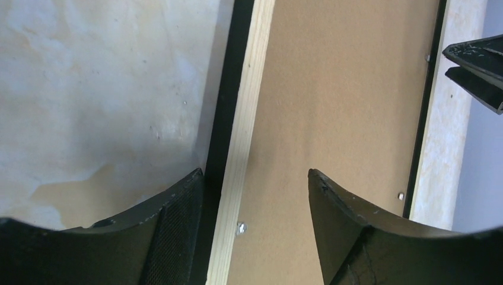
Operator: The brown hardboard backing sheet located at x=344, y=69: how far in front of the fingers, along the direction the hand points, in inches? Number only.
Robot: 4.5
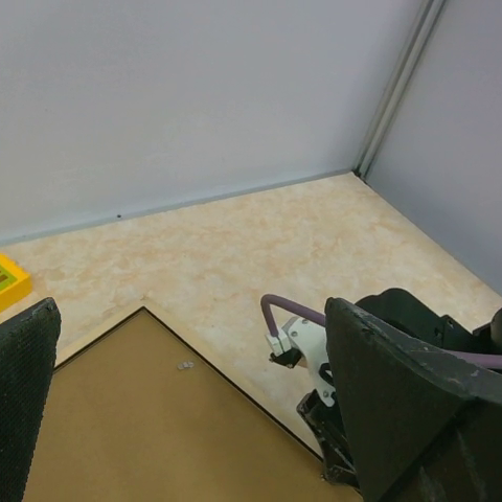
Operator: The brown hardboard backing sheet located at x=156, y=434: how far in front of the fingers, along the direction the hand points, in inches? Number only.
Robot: 3.2
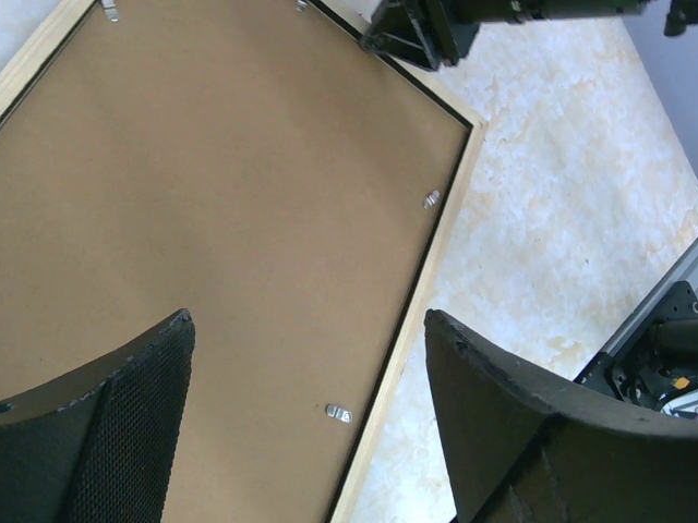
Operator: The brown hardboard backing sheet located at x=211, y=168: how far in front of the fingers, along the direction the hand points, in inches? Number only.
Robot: 7.6
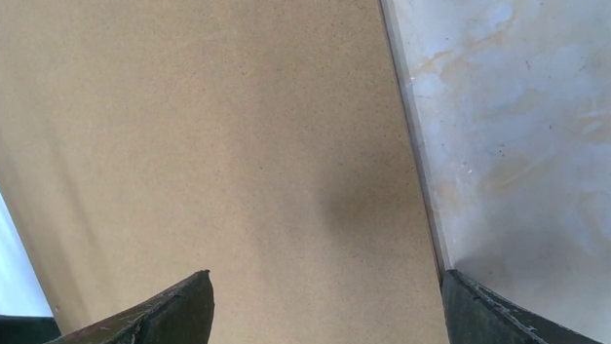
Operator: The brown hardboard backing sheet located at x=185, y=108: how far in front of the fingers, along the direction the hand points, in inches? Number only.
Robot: 3.5
